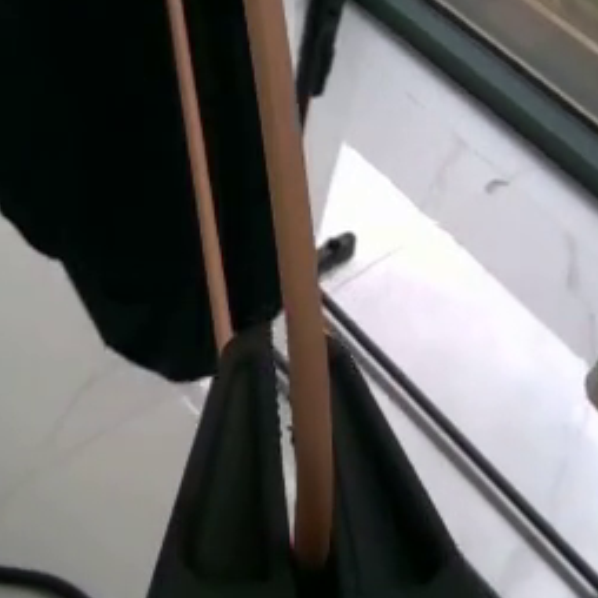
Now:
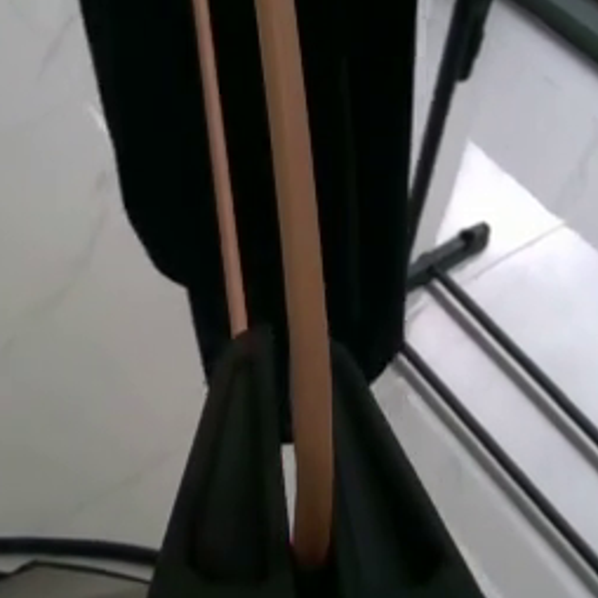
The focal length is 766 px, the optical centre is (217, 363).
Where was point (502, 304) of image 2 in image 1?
[369, 312]
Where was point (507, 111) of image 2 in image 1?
[374, 124]
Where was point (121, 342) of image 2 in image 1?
out of view
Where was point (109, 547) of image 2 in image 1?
out of view
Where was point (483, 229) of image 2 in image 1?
[349, 238]
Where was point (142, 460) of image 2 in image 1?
[13, 477]
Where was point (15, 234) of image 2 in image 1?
out of view
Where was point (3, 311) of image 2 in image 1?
out of view
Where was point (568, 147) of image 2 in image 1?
[428, 158]
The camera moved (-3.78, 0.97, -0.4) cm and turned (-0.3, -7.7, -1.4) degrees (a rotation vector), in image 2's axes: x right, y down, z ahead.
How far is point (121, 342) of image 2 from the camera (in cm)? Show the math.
Match in image 1: out of view, so can't triangulate
Depth by eye ≈ 124.4 cm
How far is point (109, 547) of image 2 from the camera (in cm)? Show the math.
Match in image 1: out of view, so can't triangulate
Depth by eye ≈ 105.9 cm
